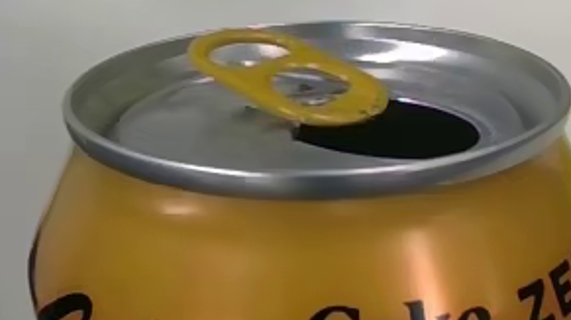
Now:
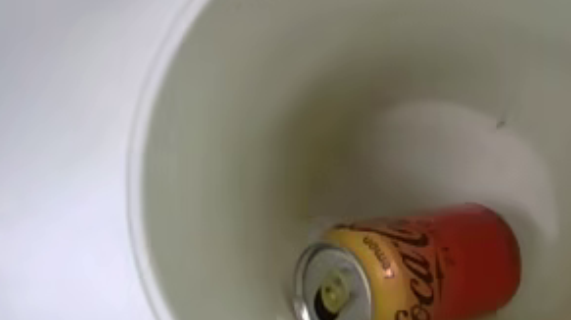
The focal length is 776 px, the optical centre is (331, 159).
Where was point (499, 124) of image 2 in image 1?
out of view
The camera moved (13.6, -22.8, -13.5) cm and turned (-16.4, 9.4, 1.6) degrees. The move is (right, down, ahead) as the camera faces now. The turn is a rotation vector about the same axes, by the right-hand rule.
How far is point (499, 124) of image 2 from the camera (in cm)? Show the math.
Match in image 1: out of view, so can't triangulate
Depth ≈ 47.3 cm
